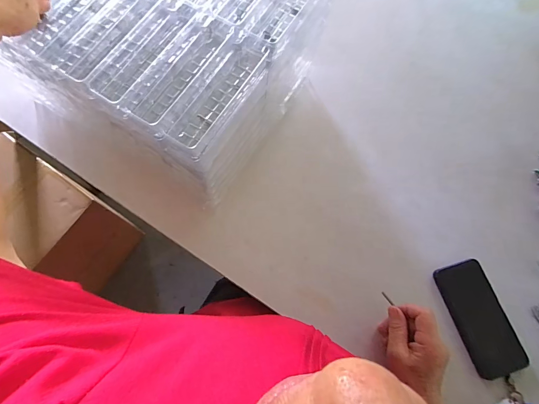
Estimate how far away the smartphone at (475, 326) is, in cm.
50.0
